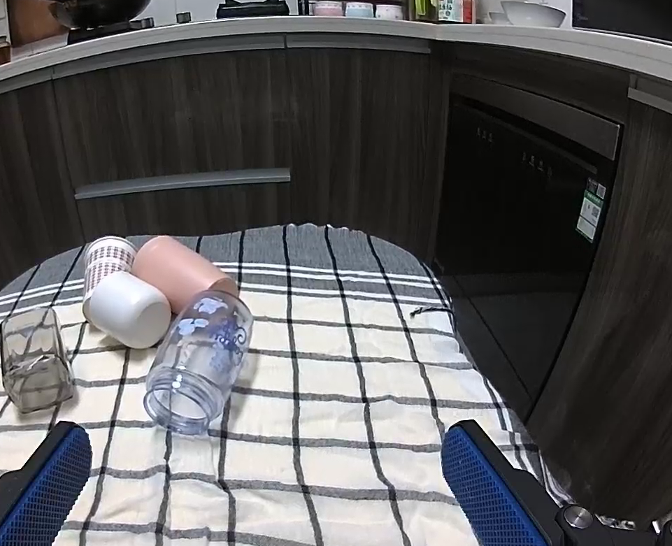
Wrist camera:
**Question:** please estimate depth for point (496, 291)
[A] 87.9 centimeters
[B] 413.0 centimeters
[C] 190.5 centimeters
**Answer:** [A] 87.9 centimeters

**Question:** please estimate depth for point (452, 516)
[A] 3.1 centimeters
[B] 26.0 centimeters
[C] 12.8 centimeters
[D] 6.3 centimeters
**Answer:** [B] 26.0 centimeters

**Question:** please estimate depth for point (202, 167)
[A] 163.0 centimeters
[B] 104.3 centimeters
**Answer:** [B] 104.3 centimeters

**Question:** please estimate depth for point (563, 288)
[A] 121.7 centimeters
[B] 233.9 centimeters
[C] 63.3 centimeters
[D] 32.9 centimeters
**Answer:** [C] 63.3 centimeters

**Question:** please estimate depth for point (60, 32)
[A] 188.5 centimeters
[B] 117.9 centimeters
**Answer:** [B] 117.9 centimeters

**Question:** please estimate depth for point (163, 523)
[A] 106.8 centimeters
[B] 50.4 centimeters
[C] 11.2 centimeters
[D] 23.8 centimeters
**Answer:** [D] 23.8 centimeters

